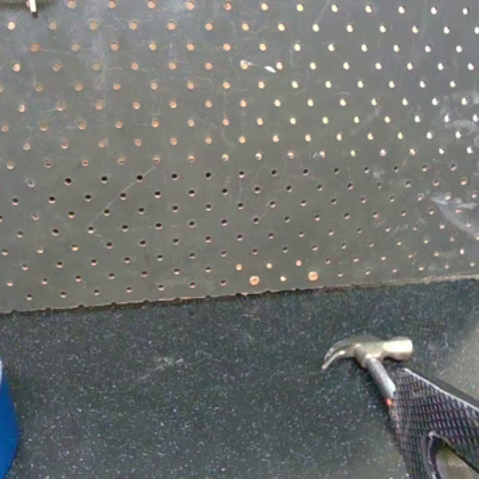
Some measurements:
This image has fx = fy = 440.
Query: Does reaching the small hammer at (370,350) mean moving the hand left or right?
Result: Right
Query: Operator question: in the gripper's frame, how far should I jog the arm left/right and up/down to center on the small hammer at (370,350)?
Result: Right: 11.9 cm, down: 13.2 cm
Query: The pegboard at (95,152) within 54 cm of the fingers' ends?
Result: Yes
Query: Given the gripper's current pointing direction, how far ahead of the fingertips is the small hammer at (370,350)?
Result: 15.6 cm
